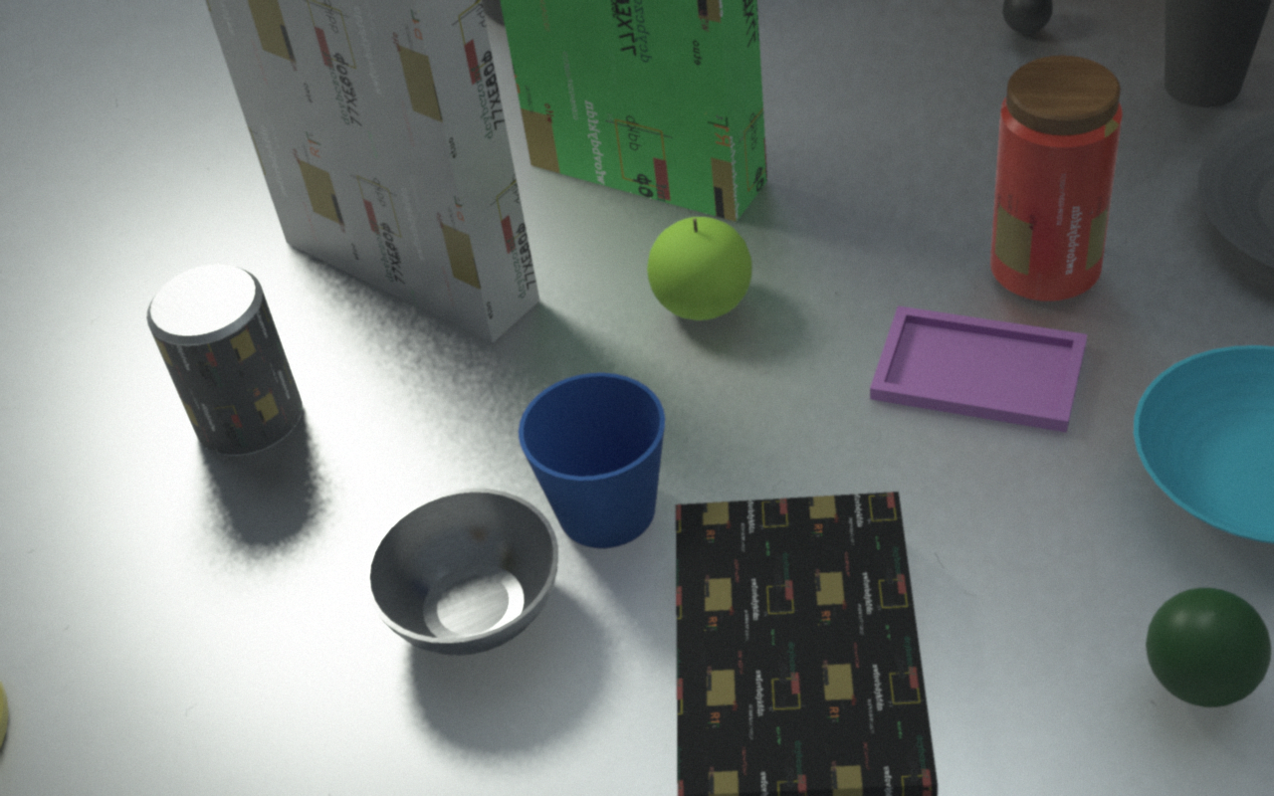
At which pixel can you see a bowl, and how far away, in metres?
(463, 570), 0.983 metres

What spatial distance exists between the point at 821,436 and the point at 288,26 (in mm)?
429

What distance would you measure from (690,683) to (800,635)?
0.07 m

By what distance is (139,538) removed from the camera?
1035 millimetres

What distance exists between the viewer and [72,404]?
1130 millimetres

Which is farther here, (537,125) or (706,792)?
(537,125)

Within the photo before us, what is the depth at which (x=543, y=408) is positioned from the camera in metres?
0.98

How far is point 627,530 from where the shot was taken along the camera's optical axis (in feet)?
3.21

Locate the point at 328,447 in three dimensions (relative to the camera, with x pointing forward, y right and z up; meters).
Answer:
(1.075, -0.204, -0.033)

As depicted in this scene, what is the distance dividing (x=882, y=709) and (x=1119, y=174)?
20.72 inches

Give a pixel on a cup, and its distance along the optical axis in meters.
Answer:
(596, 444), 1.014 meters

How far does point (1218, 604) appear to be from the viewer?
0.84m

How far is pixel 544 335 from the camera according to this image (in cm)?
112.9

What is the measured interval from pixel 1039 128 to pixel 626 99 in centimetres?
30.7

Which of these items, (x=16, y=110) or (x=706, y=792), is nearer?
(x=706, y=792)

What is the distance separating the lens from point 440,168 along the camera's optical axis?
1029mm

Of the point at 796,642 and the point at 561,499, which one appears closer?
the point at 796,642

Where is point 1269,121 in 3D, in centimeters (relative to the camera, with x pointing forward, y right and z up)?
(118.3, 46.1, 20.1)

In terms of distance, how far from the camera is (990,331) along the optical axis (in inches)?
42.41
